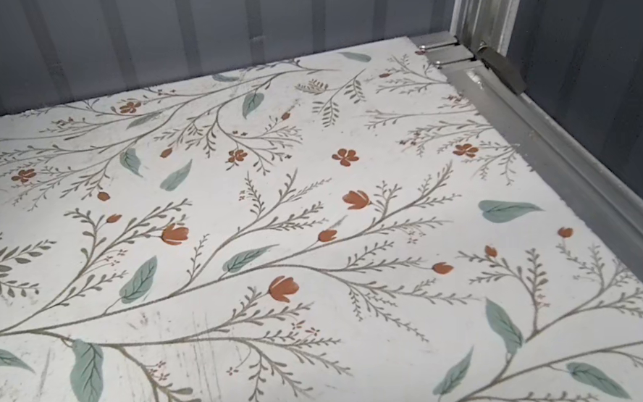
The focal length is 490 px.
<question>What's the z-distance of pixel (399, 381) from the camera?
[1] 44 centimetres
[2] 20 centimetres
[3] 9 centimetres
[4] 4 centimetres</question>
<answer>[2]</answer>
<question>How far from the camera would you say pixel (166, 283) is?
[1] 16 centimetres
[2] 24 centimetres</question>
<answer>[2]</answer>
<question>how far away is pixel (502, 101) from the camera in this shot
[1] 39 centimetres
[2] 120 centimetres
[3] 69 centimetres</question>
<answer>[1]</answer>
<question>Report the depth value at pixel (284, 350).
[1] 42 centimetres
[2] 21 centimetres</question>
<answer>[2]</answer>
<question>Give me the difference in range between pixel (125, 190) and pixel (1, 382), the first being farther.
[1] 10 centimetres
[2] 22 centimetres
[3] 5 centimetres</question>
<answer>[1]</answer>
